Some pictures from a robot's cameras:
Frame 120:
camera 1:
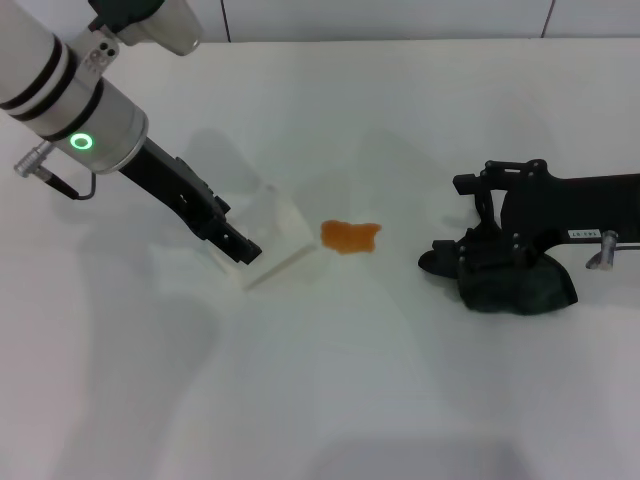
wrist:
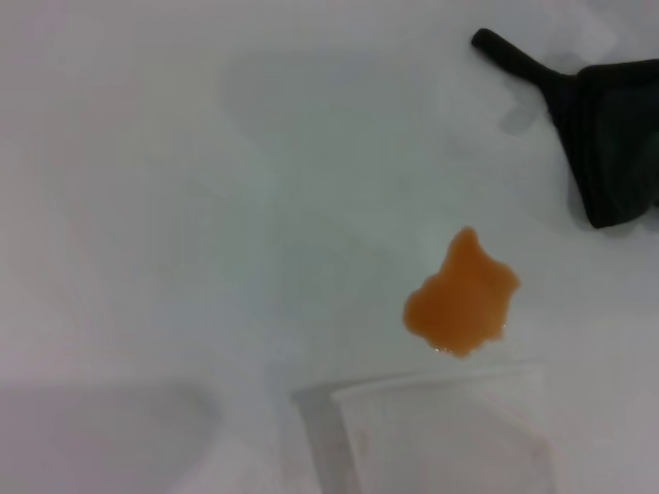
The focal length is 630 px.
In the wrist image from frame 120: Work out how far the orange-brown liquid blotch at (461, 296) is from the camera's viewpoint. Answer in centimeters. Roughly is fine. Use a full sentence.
Along the camera's viewing axis, the orange-brown liquid blotch at (461, 296) is 28 cm out.
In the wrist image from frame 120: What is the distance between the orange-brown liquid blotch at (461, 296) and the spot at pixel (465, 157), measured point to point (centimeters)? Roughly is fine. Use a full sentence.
The real-world distance between the orange-brown liquid blotch at (461, 296) and the spot at pixel (465, 157) is approximately 8 cm.
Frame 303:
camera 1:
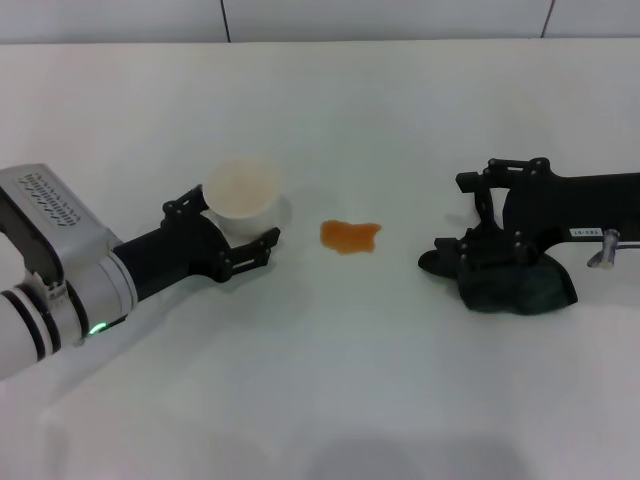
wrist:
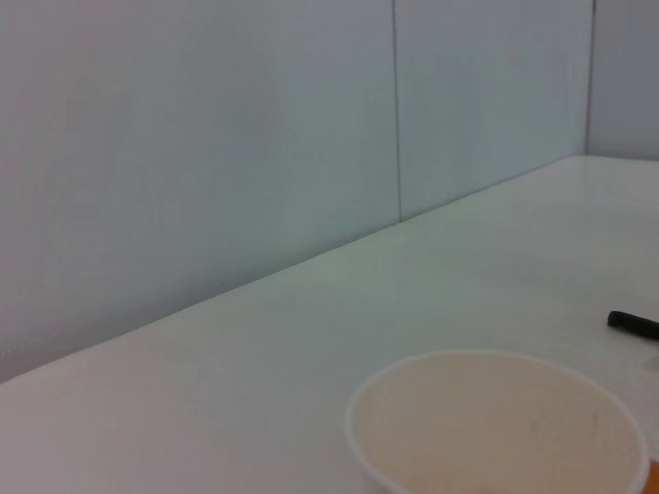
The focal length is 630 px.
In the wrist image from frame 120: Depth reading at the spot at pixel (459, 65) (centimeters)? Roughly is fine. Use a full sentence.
The camera sees the spot at pixel (459, 65) at a depth of 34 cm.
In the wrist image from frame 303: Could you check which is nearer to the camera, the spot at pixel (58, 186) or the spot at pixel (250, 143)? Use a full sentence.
Looking at the spot at pixel (58, 186) and the spot at pixel (250, 143), the camera sits closer to the spot at pixel (58, 186).
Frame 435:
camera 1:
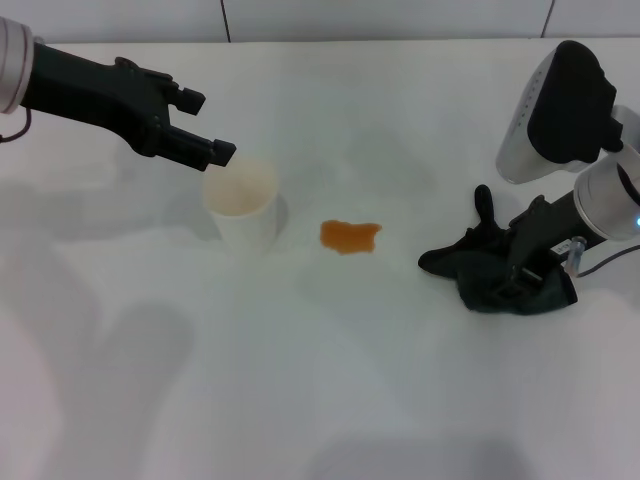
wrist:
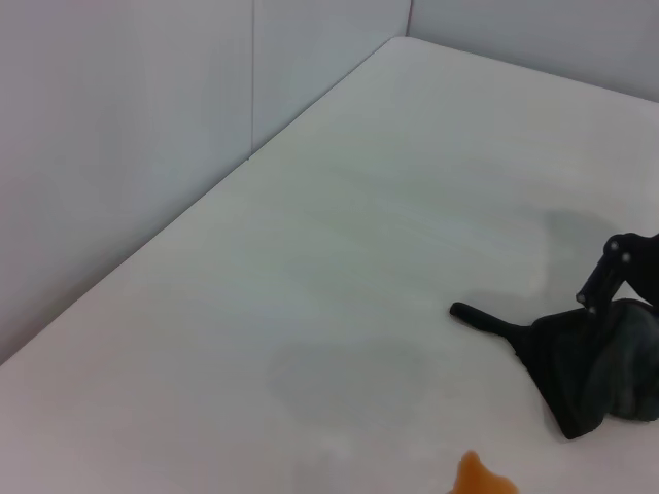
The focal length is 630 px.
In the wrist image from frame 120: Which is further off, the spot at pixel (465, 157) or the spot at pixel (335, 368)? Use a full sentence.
Seen from the camera, of the spot at pixel (465, 157) and the spot at pixel (335, 368) the further one is the spot at pixel (465, 157).
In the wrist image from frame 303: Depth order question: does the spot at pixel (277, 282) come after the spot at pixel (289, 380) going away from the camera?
yes
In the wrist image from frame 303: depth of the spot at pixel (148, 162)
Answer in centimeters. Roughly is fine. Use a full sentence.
The distance between the lens and the spot at pixel (148, 162) is 42 cm.
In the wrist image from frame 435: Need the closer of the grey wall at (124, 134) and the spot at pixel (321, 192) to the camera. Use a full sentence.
Between the grey wall at (124, 134) and the spot at pixel (321, 192), the one closer to the camera is the grey wall at (124, 134).
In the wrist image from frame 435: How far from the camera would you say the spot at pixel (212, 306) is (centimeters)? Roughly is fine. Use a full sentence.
From the lens, the spot at pixel (212, 306) is about 46 cm away.
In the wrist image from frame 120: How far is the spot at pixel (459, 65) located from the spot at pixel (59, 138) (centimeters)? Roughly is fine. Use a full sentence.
The Euclidean distance from the spot at pixel (459, 65) to the spot at pixel (59, 138) measures 21 cm.
